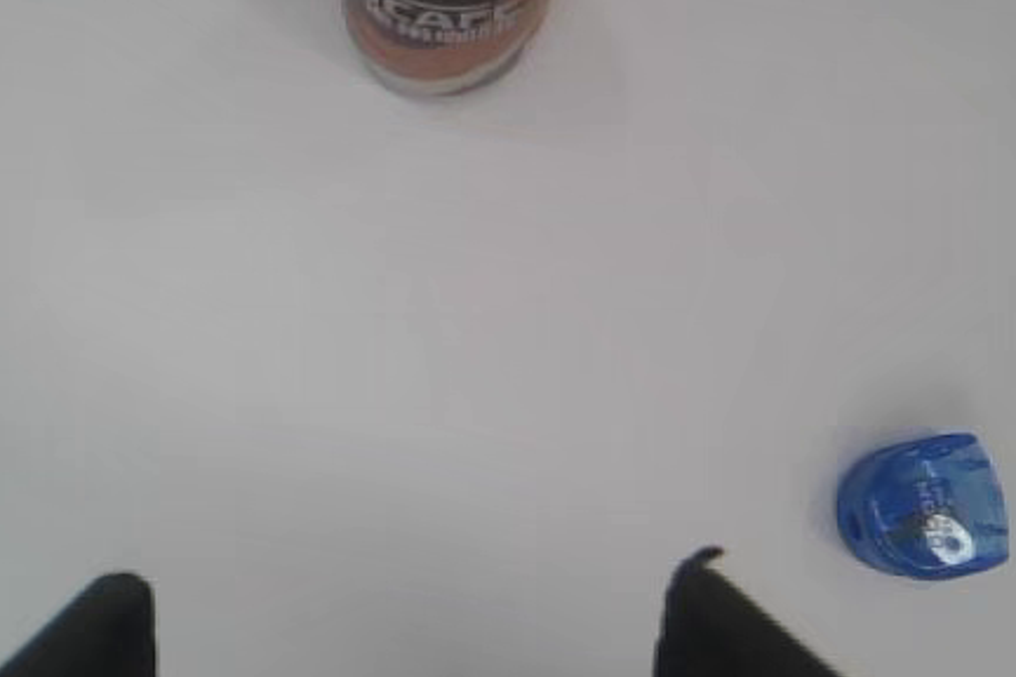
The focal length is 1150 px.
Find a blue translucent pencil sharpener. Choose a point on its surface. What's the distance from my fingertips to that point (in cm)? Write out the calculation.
Where the fingertips would meet: pixel (409, 654), depth ~ 12.0 cm
Blue translucent pencil sharpener: pixel (920, 511), depth ~ 30.4 cm
Ahead = object depth - fingertip depth = 30.4 - 12.0 = 18.4 cm
Right of the fingertips ~ 13.7 cm
Down from the fingertips ~ 1.0 cm
Total distance = sqrt(ahead**2 + right**2 + down**2) = sqrt(18.4**2 + 13.7**2 + 1.0**2) = 23.0 cm
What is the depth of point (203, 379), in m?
0.327
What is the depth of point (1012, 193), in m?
0.334
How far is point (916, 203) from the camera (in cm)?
33.4
